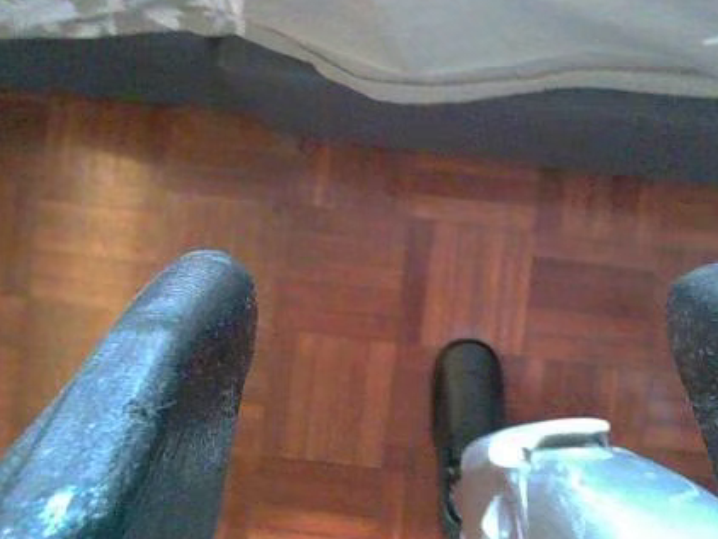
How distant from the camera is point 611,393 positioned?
0.676 metres

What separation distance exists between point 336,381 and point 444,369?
11.2 cm

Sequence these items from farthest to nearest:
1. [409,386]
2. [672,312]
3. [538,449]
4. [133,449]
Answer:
[409,386], [538,449], [672,312], [133,449]

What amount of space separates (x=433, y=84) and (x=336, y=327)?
342 mm

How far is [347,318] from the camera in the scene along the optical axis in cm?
70.3

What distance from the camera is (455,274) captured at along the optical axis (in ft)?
2.281

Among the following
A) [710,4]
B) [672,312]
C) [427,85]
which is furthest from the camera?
[427,85]

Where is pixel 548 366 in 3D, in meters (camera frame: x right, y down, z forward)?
(0.194, 0.100, 0.684)

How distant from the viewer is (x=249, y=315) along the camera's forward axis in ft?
0.335

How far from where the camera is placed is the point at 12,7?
41.3 cm

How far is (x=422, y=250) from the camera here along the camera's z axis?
0.698 meters

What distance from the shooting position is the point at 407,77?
41.3 centimetres

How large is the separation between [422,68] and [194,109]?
37.8cm

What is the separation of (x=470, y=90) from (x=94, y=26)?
0.790ft

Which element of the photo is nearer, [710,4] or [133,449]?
[133,449]

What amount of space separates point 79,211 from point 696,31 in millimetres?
607

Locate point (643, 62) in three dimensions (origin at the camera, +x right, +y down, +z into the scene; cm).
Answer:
(16.6, -12.1, 38.0)

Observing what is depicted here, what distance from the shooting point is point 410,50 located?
387mm

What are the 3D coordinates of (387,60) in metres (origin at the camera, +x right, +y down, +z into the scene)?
(0.017, -0.124, 0.400)

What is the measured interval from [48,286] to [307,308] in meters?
0.269

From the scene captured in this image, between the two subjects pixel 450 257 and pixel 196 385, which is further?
pixel 450 257

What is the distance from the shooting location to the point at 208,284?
91 mm
